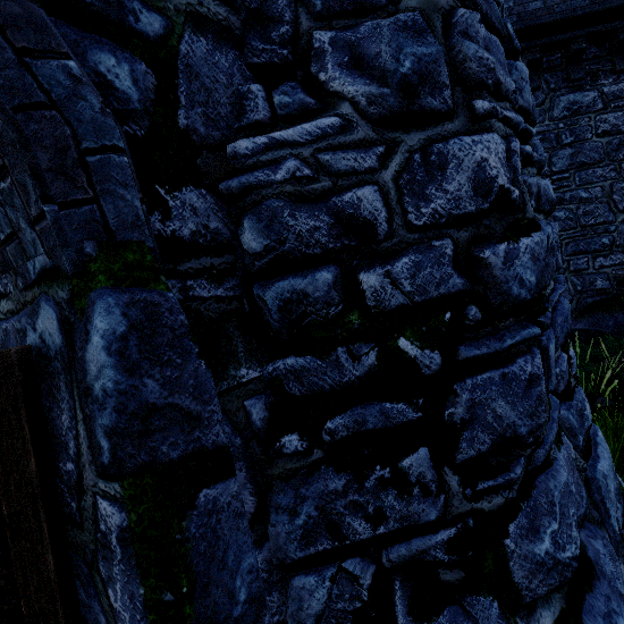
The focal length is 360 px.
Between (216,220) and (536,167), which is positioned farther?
(536,167)

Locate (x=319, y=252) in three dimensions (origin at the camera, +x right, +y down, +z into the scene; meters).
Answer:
(0.03, -0.28, 1.66)

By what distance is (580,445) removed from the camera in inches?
107

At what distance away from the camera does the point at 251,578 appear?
1341 mm

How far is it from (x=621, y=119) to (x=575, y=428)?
972cm

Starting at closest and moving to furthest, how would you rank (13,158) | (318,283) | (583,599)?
(13,158) → (318,283) → (583,599)

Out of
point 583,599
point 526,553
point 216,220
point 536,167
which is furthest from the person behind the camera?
point 536,167

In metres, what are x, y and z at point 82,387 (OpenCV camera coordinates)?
(-0.71, 0.23, 1.13)

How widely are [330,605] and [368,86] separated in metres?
2.47

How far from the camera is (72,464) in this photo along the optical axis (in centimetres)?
128

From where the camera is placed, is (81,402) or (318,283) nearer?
(81,402)

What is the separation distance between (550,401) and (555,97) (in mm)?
9602

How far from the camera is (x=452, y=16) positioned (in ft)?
6.17

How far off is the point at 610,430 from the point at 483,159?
4.87 m

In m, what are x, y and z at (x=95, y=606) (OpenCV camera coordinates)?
(-0.77, 1.05, 1.33)

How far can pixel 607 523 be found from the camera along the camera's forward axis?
2.61m

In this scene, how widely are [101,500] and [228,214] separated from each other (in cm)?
118

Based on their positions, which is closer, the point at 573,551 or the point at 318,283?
the point at 318,283

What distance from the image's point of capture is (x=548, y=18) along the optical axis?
8.11 meters

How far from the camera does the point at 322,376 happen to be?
5.78 ft

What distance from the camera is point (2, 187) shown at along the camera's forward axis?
116cm

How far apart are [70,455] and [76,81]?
1229 mm

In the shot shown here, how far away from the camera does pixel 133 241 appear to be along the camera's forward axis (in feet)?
4.06
